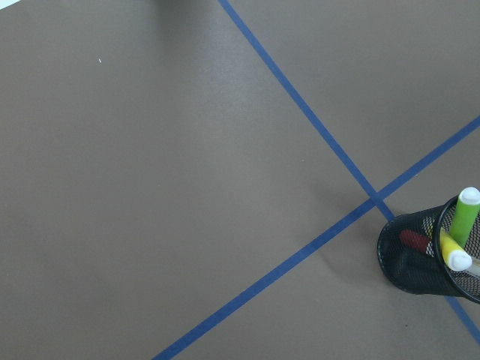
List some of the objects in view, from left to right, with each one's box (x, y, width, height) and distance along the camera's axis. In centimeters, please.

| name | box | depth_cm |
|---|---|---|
| black mesh pen holder | [377, 196, 103, 108] | 32.2 |
| red marker | [399, 230, 35, 26] | 32.1 |
| yellow marker | [440, 228, 32, 44] | 26.3 |
| green marker | [450, 188, 30, 60] | 26.0 |

